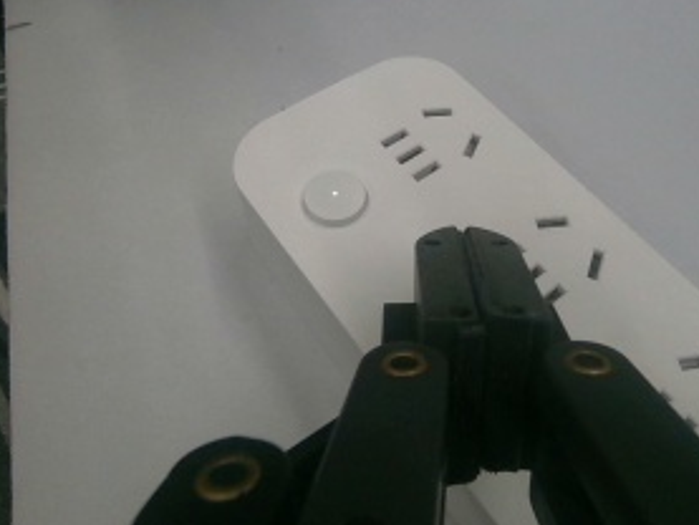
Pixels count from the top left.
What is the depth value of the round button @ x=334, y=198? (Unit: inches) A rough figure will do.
5 in.
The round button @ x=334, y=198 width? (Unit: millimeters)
15 mm.
